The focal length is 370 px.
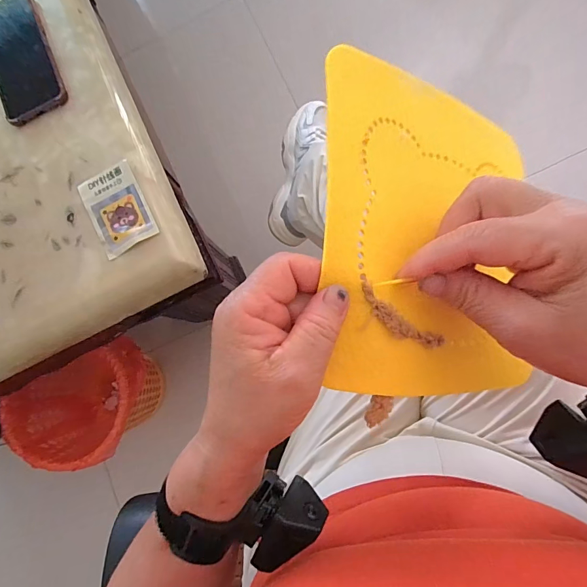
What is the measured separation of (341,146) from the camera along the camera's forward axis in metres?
0.191

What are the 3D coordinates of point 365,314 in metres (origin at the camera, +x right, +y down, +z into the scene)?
(0.038, 0.012, 0.195)

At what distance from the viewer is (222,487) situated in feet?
0.618

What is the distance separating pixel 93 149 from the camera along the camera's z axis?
1.427 ft

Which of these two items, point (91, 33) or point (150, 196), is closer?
point (150, 196)

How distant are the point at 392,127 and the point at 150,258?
0.289 meters

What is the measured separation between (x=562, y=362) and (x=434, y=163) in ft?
0.437

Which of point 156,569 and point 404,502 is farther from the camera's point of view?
point 404,502

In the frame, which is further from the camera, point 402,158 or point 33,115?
point 33,115

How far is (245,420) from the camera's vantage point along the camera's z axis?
0.564ft

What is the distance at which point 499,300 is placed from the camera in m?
0.169

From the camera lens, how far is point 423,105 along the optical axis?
9.18 inches

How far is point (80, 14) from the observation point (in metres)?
0.480

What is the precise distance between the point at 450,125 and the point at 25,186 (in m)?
0.458

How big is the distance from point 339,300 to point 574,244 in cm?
9.8

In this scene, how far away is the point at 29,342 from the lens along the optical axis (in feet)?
1.364

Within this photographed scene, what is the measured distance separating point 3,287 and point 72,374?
0.478 m

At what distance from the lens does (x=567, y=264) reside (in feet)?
0.497

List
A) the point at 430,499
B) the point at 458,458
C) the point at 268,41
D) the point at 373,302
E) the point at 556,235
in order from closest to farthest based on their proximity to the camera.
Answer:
the point at 556,235, the point at 373,302, the point at 430,499, the point at 458,458, the point at 268,41

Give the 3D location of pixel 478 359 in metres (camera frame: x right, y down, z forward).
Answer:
(0.111, 0.040, 0.219)

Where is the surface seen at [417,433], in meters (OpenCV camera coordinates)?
(0.123, 0.139, 0.357)

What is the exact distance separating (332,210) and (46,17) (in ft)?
1.720

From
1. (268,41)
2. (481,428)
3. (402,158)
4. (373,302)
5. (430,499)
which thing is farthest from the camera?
(268,41)
